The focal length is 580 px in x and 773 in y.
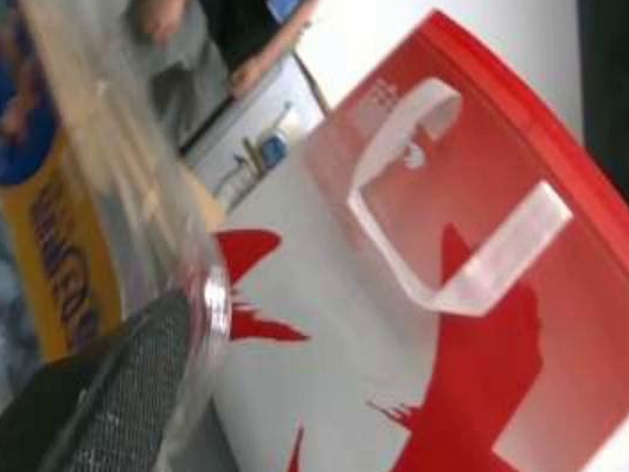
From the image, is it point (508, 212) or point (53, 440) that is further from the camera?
point (508, 212)

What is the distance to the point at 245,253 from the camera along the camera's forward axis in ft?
1.497

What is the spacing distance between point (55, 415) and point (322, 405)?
0.316 metres

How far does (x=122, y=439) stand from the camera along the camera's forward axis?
83mm

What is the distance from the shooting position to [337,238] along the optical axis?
41.7cm

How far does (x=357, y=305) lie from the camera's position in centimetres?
39.1

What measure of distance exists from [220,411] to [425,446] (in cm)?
15.8

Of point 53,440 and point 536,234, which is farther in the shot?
point 536,234

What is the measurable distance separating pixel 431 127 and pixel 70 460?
1.172 feet

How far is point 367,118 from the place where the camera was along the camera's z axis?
44.9 cm

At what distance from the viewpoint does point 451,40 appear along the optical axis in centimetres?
43.0

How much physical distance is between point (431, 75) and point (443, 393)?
18.0 centimetres

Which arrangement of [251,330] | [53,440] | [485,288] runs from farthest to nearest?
[251,330], [485,288], [53,440]

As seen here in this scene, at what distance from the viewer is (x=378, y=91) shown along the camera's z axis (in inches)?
17.94

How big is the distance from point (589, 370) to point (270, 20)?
157.6 cm

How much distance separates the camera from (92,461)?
76 mm

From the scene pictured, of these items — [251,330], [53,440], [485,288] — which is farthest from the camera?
[251,330]

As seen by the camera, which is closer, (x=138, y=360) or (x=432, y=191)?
(x=138, y=360)

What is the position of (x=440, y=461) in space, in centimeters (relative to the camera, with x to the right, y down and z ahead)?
(7.7, 10.3, 34.4)

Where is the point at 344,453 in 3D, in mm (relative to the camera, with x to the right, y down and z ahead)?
(20, 105, 369)

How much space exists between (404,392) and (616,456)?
0.137 meters

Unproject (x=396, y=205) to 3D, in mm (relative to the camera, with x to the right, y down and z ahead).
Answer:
(58, -16, 398)

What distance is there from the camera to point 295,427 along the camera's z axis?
38.8 cm
